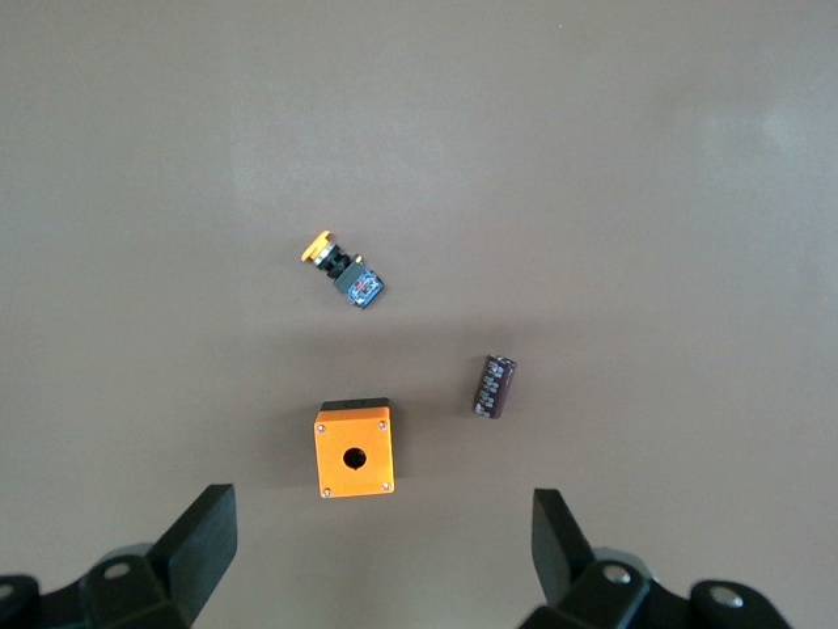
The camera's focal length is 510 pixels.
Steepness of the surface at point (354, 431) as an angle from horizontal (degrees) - 4°
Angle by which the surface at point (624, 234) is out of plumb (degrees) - 90°
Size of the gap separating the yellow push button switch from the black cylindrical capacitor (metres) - 0.090 m
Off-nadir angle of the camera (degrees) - 10°
